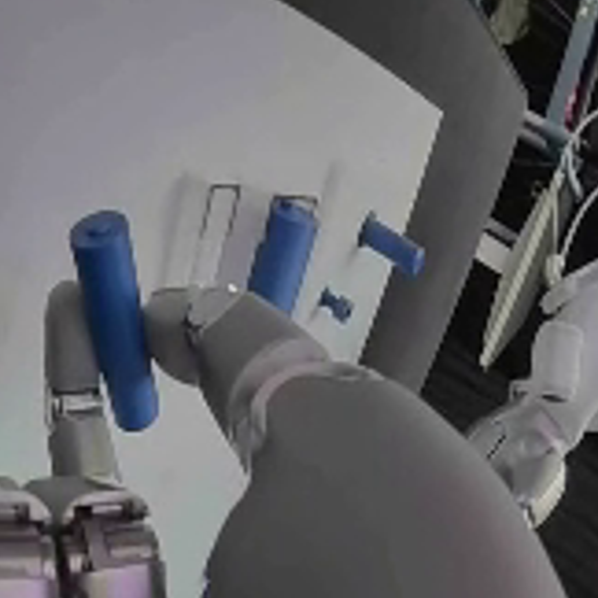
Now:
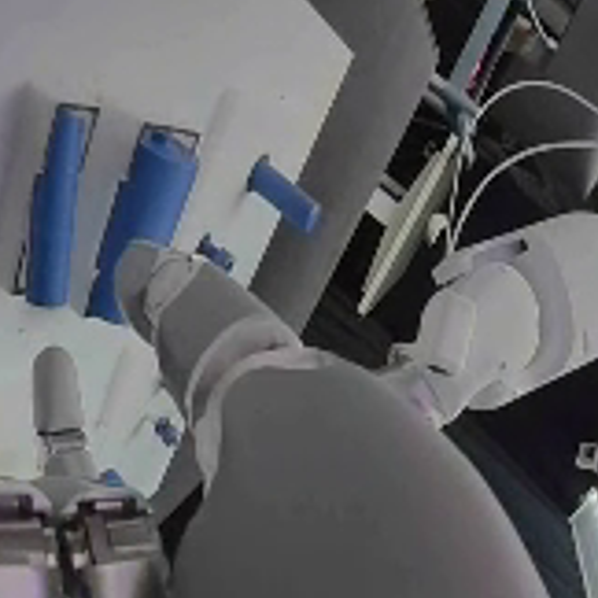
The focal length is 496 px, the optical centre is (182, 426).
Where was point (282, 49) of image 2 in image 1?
[376, 119]
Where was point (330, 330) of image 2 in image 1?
[450, 385]
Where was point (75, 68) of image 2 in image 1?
[213, 158]
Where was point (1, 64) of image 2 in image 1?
[164, 159]
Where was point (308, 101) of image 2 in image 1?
[405, 160]
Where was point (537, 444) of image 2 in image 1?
out of view
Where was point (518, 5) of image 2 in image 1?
out of view
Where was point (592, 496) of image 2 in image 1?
out of view
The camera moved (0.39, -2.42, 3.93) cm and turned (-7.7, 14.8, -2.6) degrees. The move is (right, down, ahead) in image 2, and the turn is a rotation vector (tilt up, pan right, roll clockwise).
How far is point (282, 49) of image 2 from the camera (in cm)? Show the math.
Match in image 1: (376, 119)
Lens distortion: too large to triangulate
Estimated depth ≈ 23.3 cm
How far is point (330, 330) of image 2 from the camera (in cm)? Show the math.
Match in image 1: (450, 385)
Lens distortion: too large to triangulate
Estimated depth ≈ 205.5 cm
